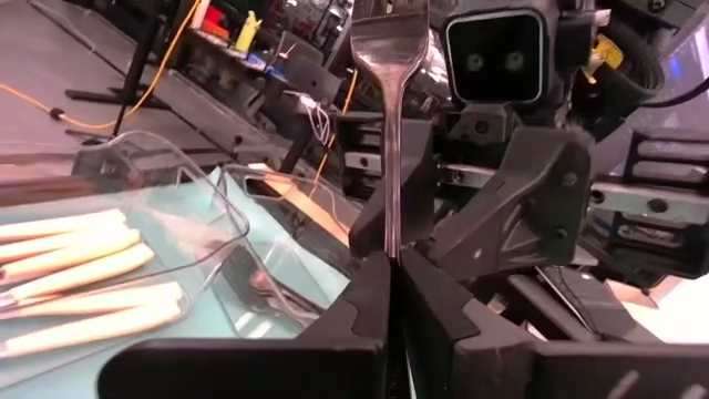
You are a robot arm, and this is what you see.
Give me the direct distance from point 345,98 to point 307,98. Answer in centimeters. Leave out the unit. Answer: 32
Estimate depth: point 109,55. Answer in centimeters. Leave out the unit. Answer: 313
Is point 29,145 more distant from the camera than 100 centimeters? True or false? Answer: true
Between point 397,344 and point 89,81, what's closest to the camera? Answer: point 397,344
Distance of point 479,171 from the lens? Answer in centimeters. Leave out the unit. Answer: 18
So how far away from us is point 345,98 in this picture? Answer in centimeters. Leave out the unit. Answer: 227
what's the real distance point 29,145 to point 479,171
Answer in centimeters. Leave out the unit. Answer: 223
